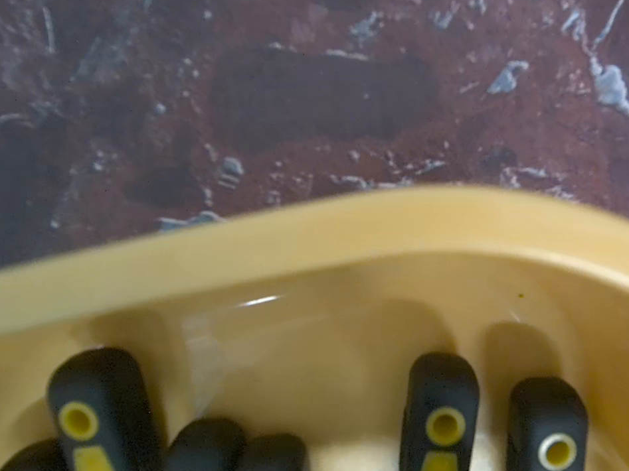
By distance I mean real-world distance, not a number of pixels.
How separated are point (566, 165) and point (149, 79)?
0.099m

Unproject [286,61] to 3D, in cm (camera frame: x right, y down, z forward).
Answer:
(-0.5, -3.7, 10.7)

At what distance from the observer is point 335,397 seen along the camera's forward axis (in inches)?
4.30

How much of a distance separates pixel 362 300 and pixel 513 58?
63 millimetres

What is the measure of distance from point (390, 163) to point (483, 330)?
1.70 inches

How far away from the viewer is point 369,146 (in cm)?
10.5

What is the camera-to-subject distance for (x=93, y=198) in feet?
0.393

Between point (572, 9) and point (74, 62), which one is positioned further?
point (74, 62)

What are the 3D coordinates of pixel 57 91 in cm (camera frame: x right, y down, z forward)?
(-5.7, -3.1, 11.8)

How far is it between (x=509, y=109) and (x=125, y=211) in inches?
3.71

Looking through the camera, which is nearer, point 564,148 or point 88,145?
point 564,148

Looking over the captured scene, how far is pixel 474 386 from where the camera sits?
3.56 inches

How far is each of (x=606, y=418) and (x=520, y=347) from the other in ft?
0.077

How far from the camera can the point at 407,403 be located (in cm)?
10.1

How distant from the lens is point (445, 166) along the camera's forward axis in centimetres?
10.2

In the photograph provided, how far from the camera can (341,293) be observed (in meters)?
0.105

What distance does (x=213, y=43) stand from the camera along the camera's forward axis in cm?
11.0

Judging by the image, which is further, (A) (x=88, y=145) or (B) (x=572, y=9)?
(A) (x=88, y=145)

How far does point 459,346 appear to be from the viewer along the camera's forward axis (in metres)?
0.101

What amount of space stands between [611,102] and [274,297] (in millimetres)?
89

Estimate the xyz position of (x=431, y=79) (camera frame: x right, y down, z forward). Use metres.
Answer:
(0.027, -0.034, 0.101)
